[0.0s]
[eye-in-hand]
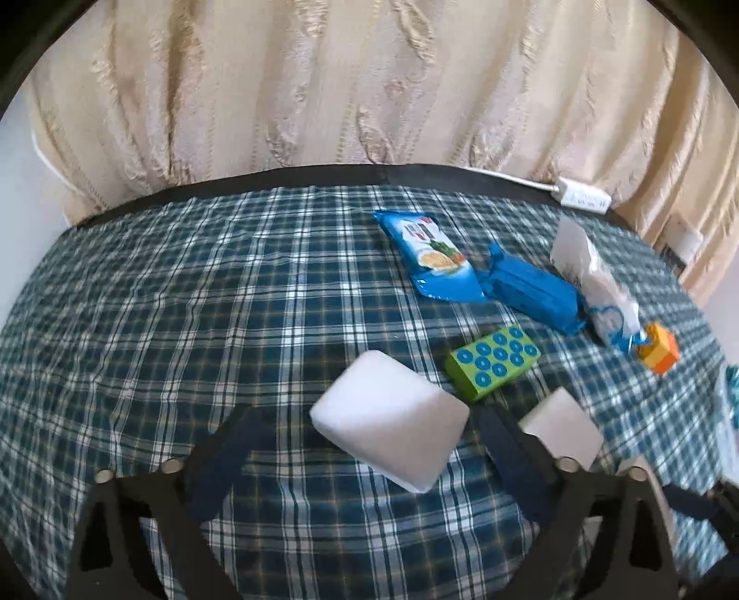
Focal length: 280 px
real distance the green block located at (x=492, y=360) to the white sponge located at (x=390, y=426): 0.077 metres
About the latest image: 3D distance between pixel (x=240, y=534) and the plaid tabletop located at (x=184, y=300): 0.165 metres
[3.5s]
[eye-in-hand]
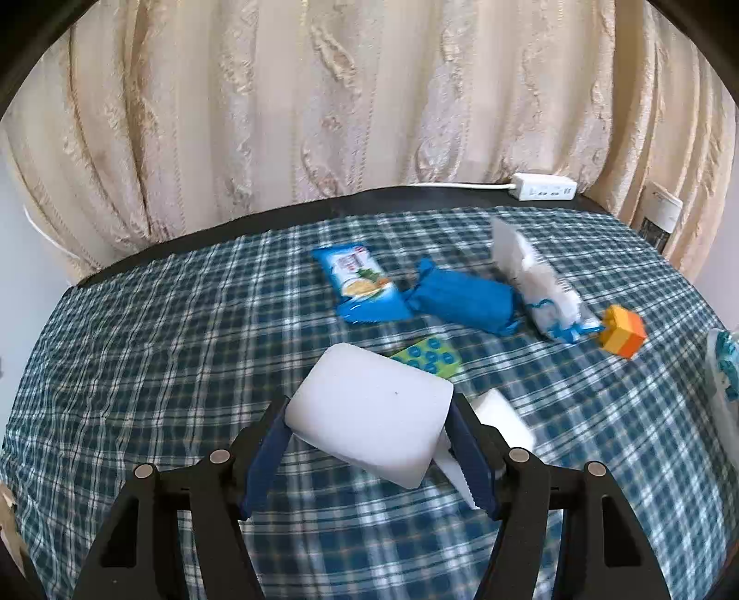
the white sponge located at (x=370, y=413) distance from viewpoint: 0.103 metres
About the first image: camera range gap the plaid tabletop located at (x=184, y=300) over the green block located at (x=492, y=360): 0.027 metres
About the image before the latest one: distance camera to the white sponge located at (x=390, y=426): 0.112 metres
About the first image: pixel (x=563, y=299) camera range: 0.185 metres
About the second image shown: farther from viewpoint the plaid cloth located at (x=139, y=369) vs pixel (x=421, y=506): the plaid cloth located at (x=139, y=369)
